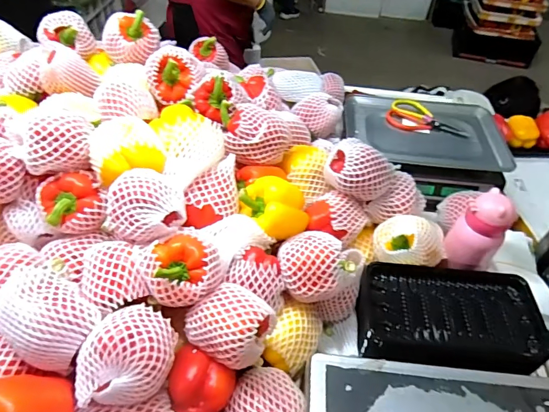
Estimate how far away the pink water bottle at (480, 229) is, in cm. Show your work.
Opposite edges: (499, 189), (449, 267)
Real span ~ 15.0 cm
Span in pixels = sqrt((499 - 449)**2 + (267 - 189)**2) = 93 px
Focal length ~ 400 px
Distance = focal length * real span / span in pixels = 400 * 15.0 / 93 = 64.5 cm
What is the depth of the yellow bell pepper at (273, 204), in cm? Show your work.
Opposite edges: (239, 211), (305, 211)
Real span ~ 9.9 cm
Span in pixels = 305 - 239 = 66 px
Distance = focal length * real span / span in pixels = 400 * 9.9 / 66 = 60.0 cm
